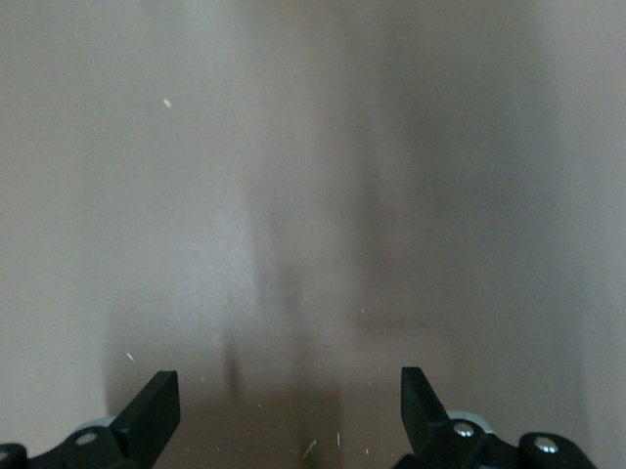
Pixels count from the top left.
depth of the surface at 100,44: 27 cm
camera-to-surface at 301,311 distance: 28 cm
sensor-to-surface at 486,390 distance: 29 cm
